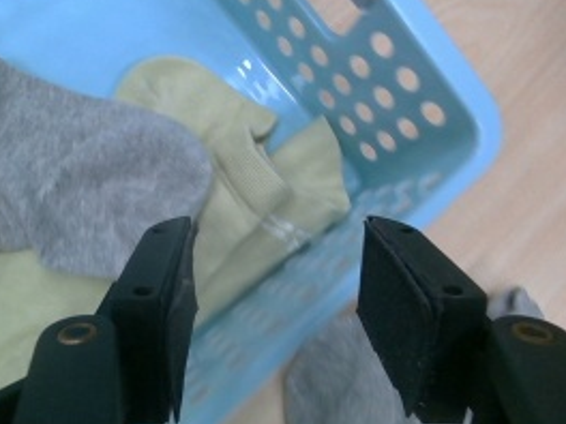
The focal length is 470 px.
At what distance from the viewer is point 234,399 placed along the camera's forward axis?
0.411 ft

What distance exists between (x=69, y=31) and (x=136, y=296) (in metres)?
0.180

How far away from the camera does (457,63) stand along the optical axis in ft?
0.528

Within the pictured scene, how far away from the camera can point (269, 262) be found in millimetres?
192

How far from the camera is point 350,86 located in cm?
19.6

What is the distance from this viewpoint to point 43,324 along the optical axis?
0.179m

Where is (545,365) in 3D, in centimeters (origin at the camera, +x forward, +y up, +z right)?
(6.4, -2.0, 3.4)

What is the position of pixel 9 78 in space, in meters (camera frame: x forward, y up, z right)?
(0.186, 0.057, -0.115)

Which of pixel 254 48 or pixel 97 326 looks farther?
pixel 254 48

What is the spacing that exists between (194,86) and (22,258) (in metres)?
0.105

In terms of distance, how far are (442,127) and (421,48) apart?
3.0 cm

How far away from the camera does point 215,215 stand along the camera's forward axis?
0.192m

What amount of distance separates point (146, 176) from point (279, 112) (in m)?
0.075

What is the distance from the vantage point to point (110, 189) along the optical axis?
186 millimetres

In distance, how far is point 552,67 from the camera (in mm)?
279

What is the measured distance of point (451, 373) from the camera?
76 millimetres

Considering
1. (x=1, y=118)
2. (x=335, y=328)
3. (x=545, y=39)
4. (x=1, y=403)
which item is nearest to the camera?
(x=1, y=403)

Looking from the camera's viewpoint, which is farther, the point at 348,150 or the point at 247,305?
the point at 348,150

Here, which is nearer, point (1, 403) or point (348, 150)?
point (1, 403)

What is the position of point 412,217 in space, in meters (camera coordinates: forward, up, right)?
(0.149, -0.002, 0.040)

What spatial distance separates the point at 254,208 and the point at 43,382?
0.137 meters

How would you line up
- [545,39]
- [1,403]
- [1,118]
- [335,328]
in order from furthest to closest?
[545,39] > [335,328] > [1,118] > [1,403]

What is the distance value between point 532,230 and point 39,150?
0.814ft
